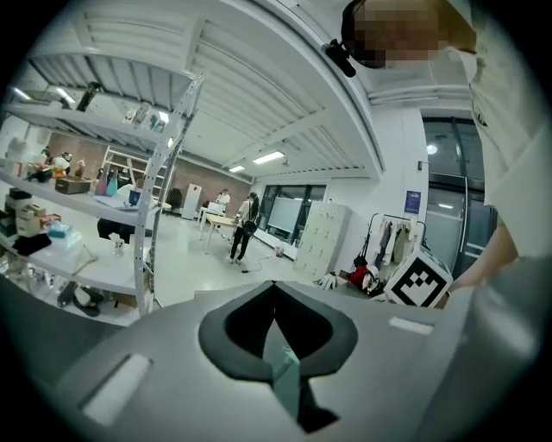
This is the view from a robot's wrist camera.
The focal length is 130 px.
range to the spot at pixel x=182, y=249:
2.4 metres
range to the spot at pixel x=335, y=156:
2.8 metres
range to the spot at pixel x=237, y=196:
5.9 metres
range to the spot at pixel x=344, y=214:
2.6 metres
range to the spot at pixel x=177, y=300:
1.1 metres
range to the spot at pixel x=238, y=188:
5.9 metres
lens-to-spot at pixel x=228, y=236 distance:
4.4 metres
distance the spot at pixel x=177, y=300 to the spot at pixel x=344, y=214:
3.2 metres
